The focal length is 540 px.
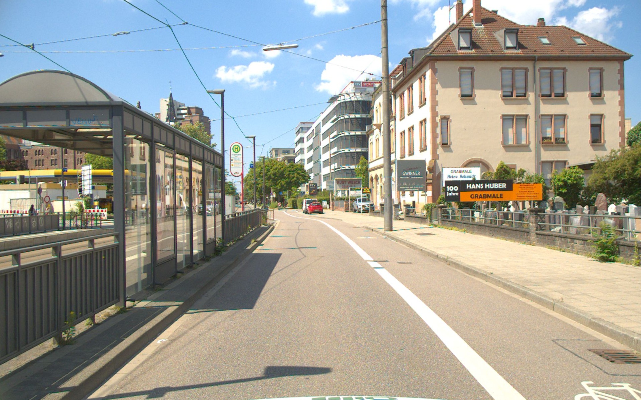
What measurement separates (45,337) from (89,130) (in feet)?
9.58

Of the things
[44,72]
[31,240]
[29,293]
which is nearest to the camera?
[29,293]

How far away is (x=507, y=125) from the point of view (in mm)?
40227

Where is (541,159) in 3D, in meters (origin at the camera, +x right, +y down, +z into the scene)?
(16.11, -2.69, 40.23)

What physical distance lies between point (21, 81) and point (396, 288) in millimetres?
6454

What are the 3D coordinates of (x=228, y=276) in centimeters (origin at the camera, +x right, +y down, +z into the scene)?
(-199, 156, 1104)

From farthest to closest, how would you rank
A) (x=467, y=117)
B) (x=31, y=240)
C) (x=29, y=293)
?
(x=467, y=117) > (x=31, y=240) > (x=29, y=293)

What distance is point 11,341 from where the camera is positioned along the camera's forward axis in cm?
437

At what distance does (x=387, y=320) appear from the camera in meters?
6.90

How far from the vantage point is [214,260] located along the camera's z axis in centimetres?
1306

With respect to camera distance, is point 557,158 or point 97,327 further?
point 557,158

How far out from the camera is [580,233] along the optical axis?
51.0 ft

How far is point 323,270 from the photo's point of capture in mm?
12202

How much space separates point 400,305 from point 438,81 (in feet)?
111

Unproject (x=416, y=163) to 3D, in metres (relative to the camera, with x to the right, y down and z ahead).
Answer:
(6.71, -2.30, 39.64)

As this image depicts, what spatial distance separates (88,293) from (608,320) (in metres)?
6.11

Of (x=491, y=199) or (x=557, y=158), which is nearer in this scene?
(x=491, y=199)

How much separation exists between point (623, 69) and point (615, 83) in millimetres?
1294

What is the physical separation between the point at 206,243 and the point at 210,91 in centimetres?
580

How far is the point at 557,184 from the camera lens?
2763 centimetres

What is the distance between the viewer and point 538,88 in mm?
40201

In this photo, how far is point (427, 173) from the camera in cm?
4178

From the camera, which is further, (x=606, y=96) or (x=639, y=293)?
(x=606, y=96)
